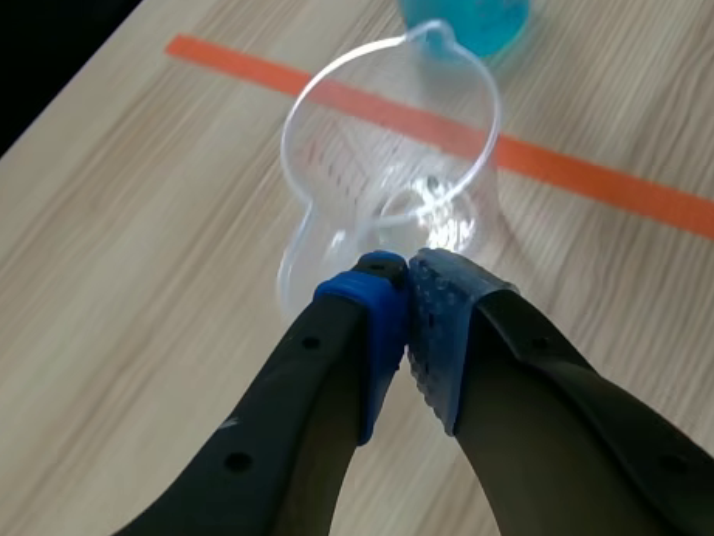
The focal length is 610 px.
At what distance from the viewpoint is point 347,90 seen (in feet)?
0.921

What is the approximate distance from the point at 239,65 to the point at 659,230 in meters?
0.291

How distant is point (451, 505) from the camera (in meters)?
0.259

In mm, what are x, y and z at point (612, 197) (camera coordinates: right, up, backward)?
(127, 35, -300)

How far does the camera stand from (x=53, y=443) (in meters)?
0.328

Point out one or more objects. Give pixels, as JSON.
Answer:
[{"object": "empty clear plastic measuring cup", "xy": [394, 154]}]

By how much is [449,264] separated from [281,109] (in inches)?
12.33

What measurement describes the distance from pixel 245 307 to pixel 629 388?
0.194 metres

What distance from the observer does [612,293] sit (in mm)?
280

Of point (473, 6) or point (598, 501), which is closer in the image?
point (598, 501)

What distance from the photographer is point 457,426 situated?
100 mm

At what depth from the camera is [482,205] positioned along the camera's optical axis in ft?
1.043

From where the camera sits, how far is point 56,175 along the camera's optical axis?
427 millimetres

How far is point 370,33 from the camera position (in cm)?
40.2

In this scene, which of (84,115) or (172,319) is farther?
(84,115)

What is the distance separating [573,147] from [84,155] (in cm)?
32.6

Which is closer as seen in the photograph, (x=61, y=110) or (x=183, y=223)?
(x=183, y=223)

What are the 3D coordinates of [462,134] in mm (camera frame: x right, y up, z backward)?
(60, 76, -344)
